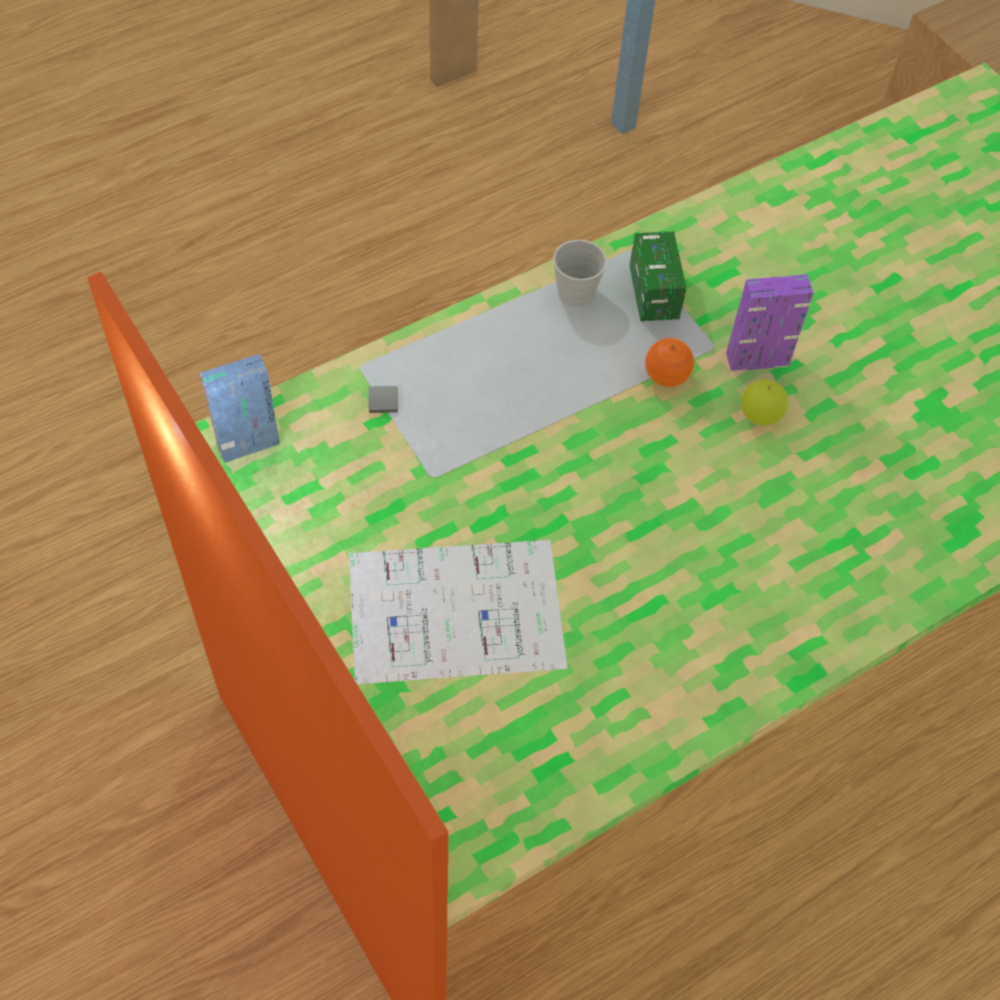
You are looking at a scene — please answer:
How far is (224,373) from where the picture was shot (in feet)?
6.631

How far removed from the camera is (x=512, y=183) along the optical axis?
377.4 cm

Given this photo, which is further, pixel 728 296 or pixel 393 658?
pixel 728 296

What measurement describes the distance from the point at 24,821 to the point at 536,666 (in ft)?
4.395

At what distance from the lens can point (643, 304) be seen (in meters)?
2.296

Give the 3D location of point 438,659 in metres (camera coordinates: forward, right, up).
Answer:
(1.998, -0.086, -0.224)

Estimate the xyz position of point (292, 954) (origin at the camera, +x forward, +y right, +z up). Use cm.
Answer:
(268.9, -39.2, -85.9)

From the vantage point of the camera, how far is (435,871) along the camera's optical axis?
5.124 ft

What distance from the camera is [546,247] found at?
3.658 m

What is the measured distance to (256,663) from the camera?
6.981 feet

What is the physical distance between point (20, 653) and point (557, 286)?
1.456m

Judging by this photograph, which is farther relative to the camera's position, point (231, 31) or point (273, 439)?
point (231, 31)

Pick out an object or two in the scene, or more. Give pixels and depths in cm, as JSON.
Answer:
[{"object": "cup", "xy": [578, 271], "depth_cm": 236.1}]

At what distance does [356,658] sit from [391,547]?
0.186 meters

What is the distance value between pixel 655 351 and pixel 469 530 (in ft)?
1.359

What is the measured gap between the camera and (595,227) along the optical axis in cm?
370.0

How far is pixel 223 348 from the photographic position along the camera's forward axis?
135.72 inches

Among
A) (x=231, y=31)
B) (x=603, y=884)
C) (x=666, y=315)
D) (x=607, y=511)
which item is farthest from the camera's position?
(x=231, y=31)
